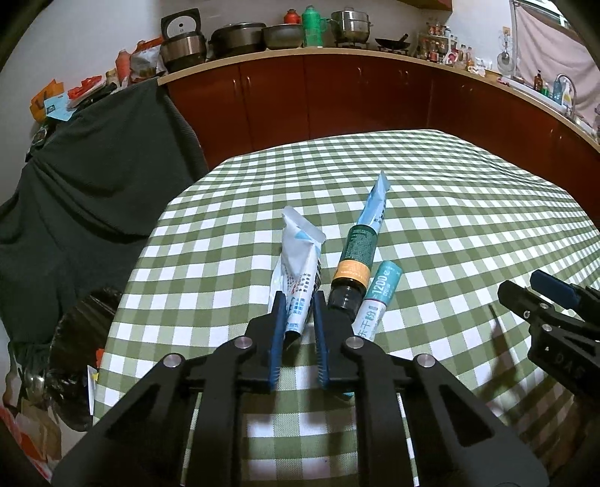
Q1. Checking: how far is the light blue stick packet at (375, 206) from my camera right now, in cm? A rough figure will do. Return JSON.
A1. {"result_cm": 19}

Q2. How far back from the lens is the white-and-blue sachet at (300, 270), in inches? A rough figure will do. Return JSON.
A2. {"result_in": 5}

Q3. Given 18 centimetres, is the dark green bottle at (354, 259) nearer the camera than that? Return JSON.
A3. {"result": true}

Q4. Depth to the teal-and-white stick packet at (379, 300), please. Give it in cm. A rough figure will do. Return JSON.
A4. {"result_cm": 13}

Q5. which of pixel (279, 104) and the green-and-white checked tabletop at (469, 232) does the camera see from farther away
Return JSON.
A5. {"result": "pixel (279, 104)"}

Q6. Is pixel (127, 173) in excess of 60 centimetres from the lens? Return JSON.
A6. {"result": true}

